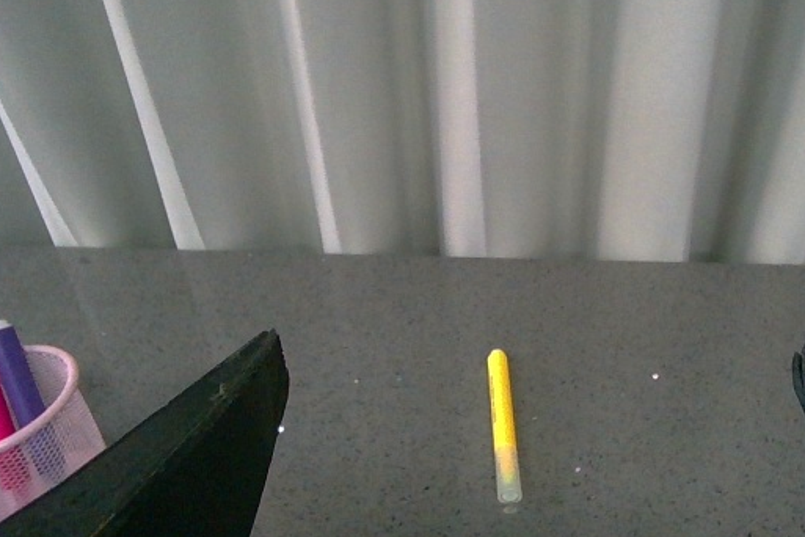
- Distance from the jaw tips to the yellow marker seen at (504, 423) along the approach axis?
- Looks like 235 millimeters.
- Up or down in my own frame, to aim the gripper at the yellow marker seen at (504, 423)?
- It's down in the gripper's frame.
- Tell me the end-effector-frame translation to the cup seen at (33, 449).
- Move the gripper 255 millimeters left, 214 millimeters down and 153 millimeters forward.
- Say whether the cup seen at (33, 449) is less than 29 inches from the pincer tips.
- Yes
